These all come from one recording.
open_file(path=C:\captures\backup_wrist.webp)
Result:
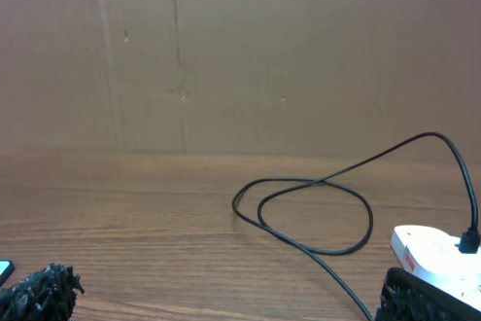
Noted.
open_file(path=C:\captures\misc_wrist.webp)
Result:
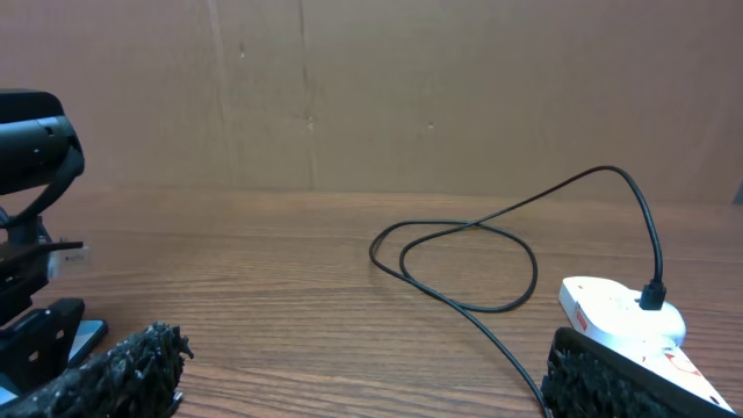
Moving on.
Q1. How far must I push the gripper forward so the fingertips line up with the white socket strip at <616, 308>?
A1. about 16.3 centimeters

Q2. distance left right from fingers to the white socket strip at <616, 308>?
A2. 19.3 centimeters to the right

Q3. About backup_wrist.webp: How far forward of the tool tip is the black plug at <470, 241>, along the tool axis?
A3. about 15.5 centimeters

